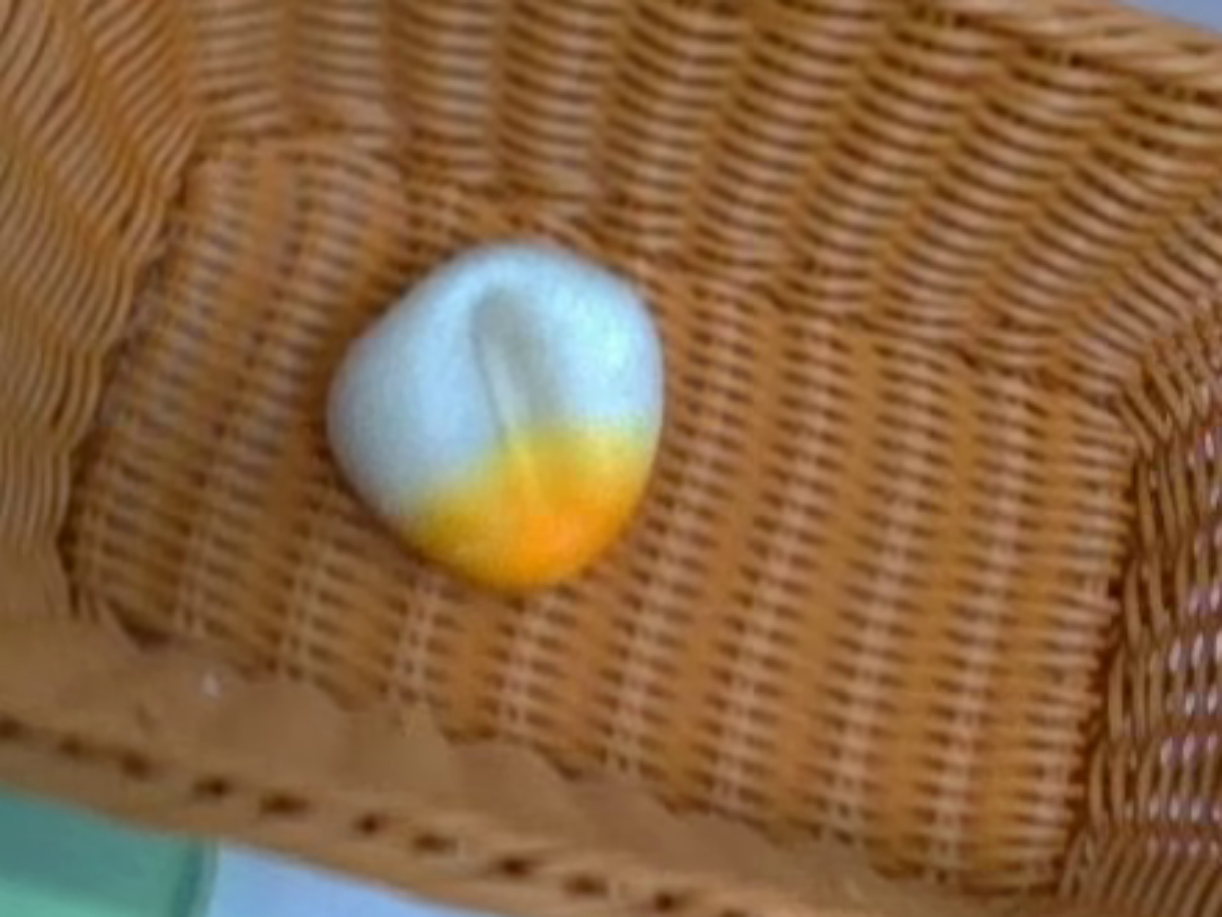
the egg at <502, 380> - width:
6.6 cm
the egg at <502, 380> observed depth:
34.5 cm
